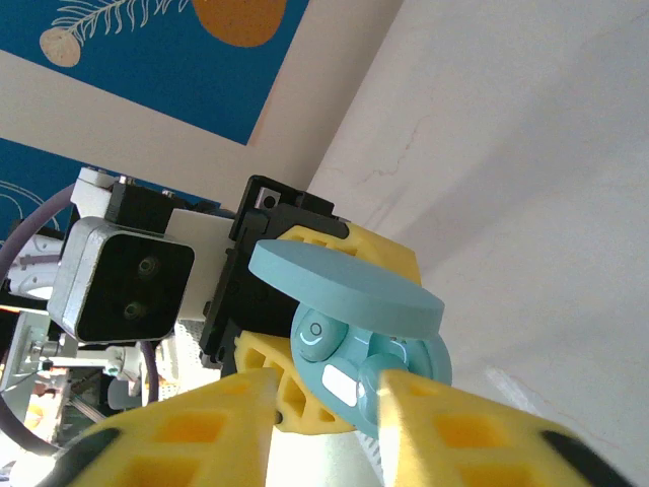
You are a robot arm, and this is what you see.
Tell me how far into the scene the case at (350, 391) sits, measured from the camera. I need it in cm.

about 11.6 centimeters

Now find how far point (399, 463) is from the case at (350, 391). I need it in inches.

about 1.8 inches

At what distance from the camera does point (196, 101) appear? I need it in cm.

about 66.4 centimeters

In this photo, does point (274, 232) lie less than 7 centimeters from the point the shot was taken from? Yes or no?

no

